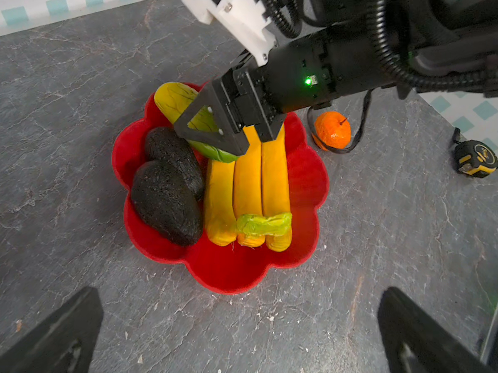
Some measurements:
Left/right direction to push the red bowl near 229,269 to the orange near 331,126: right.
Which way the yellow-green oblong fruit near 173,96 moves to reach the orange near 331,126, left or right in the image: right.
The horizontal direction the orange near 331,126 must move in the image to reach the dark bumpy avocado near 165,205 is left.
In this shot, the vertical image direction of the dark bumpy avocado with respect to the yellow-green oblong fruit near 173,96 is down.
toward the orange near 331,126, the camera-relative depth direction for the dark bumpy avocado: farther
